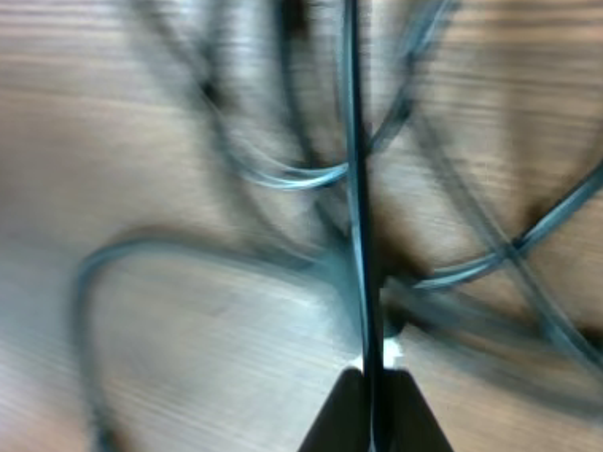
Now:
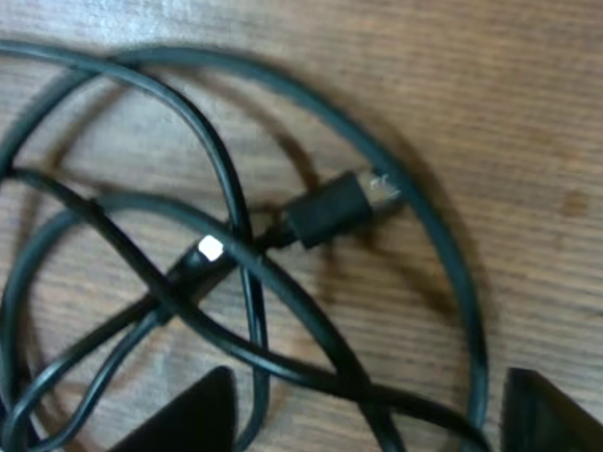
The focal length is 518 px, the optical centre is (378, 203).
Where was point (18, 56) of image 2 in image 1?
out of view
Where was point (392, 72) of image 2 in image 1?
out of view
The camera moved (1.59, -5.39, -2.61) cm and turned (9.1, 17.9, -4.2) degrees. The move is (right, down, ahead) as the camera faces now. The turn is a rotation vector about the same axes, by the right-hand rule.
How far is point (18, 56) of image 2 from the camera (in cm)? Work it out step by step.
In image 1: out of view, so can't triangulate
Depth: about 11.3 cm
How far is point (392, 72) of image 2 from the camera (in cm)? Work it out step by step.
In image 1: out of view, so can't triangulate
Depth: about 10.2 cm
